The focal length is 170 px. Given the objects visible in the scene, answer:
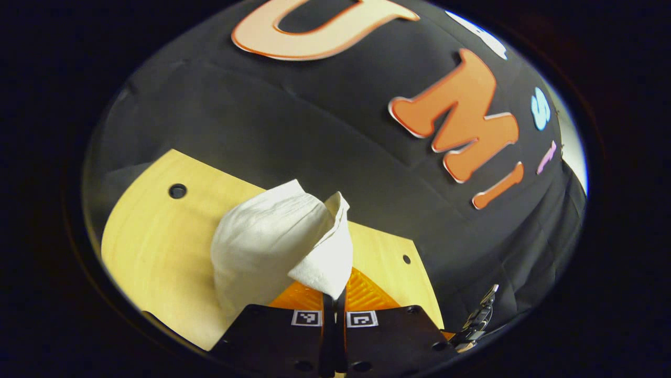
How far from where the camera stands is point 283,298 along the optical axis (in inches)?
3.22

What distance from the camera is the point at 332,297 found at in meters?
0.09

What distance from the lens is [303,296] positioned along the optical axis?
8.7cm

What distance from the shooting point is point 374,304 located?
7.5cm

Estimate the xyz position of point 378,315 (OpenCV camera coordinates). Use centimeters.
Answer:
(2.1, 6.8, 6.0)

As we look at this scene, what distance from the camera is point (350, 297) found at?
0.09 meters

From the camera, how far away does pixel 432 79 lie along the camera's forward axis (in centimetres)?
18.6

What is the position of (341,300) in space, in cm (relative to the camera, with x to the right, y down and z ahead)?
(0.3, 7.3, 8.2)

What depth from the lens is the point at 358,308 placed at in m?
0.07

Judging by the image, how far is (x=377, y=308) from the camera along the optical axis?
0.233ft

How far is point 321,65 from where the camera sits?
0.19 metres
